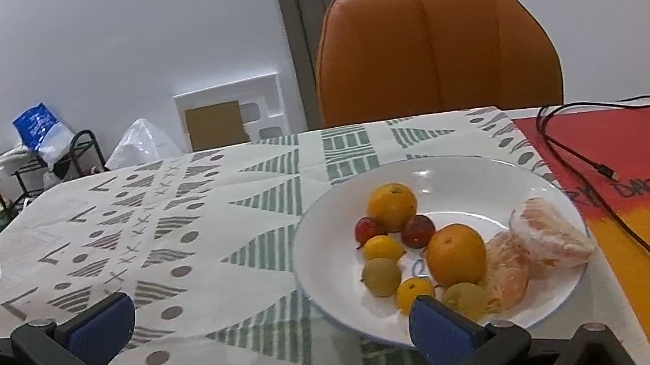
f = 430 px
From which side should air be blown at the white plate at (x=476, y=191) to move it away from the photo's middle, left or right? -> left
To move the white plate at (x=476, y=191) closer to the middle of the picture, which way would it have to go, left or right? -> left
